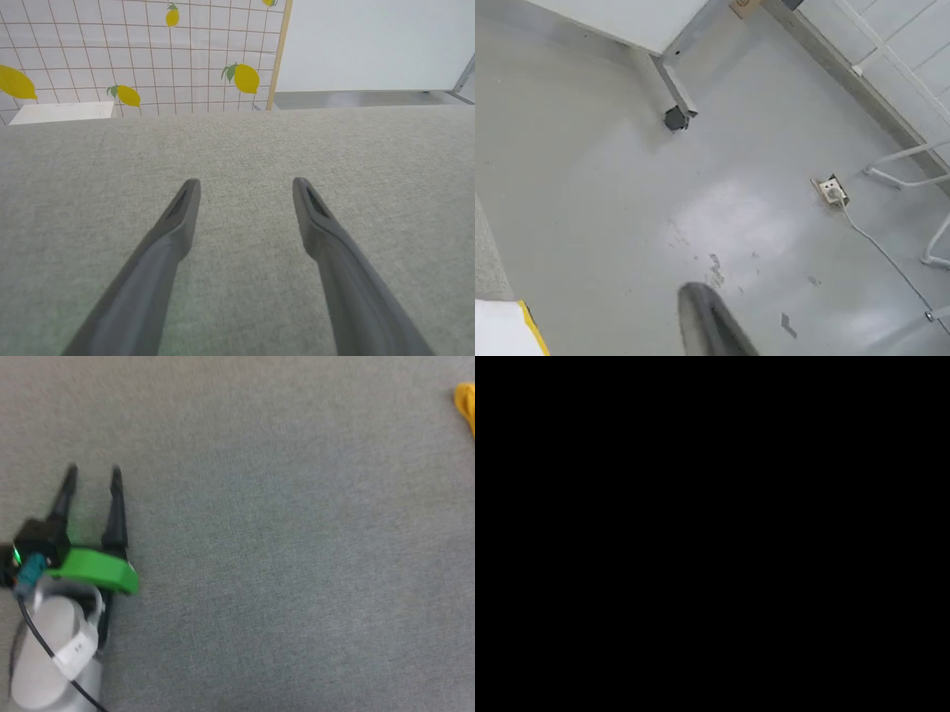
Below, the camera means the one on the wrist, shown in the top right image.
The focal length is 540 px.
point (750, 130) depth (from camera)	179.6 cm.
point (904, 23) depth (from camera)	278.4 cm.
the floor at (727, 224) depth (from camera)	133.8 cm.
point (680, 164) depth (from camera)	135.7 cm.
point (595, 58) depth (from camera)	137.0 cm.
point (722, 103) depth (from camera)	176.9 cm.
